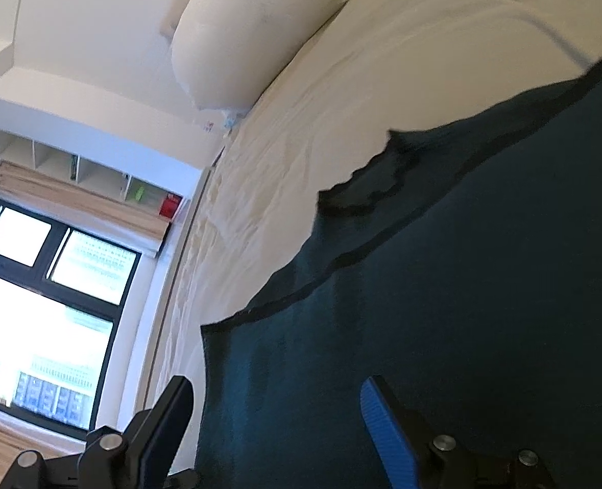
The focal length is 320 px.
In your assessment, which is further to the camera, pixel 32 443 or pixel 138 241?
pixel 138 241

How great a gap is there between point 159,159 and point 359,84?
179.2 cm

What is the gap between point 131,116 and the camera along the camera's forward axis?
1.775 meters

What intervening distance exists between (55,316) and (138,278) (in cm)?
73.8

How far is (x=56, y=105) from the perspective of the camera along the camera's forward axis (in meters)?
1.463

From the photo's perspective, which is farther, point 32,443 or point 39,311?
point 39,311

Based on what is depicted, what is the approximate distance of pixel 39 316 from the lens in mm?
1687

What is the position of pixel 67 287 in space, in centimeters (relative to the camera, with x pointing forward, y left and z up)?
(190.4, 177.6, -25.9)

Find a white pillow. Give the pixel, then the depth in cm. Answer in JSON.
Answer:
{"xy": [254, 31], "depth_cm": 80.7}

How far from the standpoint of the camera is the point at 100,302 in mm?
2023

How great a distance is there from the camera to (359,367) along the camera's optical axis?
7.10 inches

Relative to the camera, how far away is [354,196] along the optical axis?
26.1 centimetres

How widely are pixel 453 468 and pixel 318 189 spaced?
32.7 centimetres

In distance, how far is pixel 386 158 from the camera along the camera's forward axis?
9.67 inches

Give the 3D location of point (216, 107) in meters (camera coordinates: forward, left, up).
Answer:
(1.035, 0.290, 0.504)

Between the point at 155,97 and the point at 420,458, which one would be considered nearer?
the point at 420,458

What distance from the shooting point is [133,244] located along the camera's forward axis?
224.9cm

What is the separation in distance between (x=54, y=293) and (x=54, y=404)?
84.2cm

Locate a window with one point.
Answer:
[24,317]
